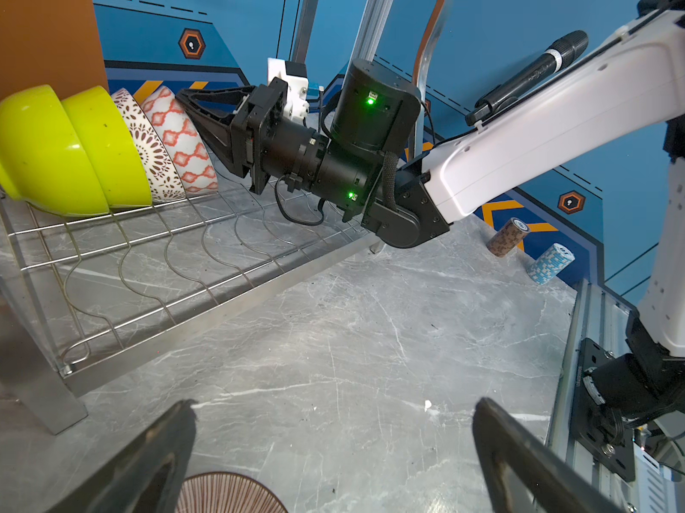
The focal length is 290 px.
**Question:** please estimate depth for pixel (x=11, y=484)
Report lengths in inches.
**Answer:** 7.1 in

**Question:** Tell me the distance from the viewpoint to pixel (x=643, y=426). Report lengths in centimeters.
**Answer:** 38.6 cm

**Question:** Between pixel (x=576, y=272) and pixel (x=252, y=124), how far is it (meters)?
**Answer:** 0.735 m

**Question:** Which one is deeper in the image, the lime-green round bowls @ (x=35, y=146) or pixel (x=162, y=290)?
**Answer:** Pixel (x=162, y=290)

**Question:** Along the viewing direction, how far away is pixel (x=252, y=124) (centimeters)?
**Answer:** 24.3 cm

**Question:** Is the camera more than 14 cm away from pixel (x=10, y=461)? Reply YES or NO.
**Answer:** YES

